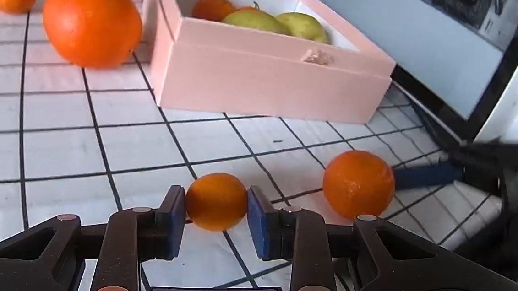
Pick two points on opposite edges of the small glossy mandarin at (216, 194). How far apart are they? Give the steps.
Physical span ≈ 2.6 cm
Edges: (216, 173), (216, 231)
Apparent span = 231 - 173 = 58 px
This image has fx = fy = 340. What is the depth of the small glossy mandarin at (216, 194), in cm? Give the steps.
Depth = focal length * physical span / apparent span = 340 * 2.6 / 58 = 15.2 cm
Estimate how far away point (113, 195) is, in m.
0.168
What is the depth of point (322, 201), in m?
0.206
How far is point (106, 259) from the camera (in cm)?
7.0
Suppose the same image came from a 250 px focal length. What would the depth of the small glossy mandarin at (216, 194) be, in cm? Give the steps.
Depth = focal length * physical span / apparent span = 250 * 2.6 / 58 = 11.2 cm
